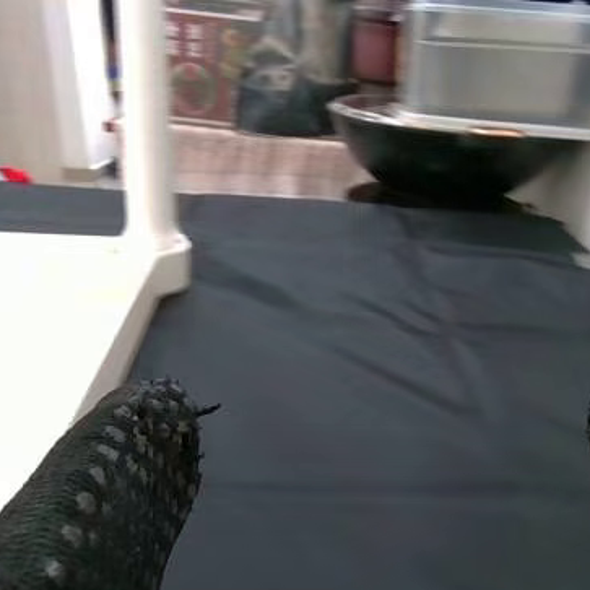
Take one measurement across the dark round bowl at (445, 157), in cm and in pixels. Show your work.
Physical size ≈ 27.4 cm
Opposite edges: (338, 132), (533, 178)
Apparent size = sqrt((533 - 338)^2 + (178 - 132)^2) = 200 px
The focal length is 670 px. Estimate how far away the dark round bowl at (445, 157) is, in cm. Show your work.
Depth = focal length * physical size / apparent size = 670 * 27.4 / 200 = 91.8 cm
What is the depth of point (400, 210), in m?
0.79
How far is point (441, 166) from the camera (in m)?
0.87
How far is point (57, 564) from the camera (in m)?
0.06
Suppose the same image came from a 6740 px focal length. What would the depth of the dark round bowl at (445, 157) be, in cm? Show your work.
Depth = focal length * physical size / apparent size = 6740 * 27.4 / 200 = 923.4 cm
